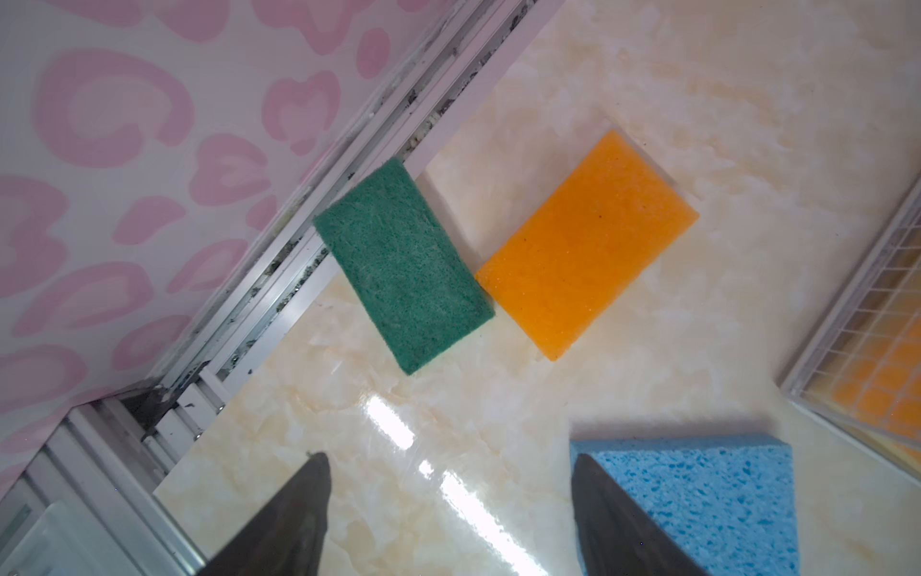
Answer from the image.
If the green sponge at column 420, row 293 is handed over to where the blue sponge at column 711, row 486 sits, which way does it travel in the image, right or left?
right
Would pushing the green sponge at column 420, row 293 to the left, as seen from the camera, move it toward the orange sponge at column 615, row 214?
no
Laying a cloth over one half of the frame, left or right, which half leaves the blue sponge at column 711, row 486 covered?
right
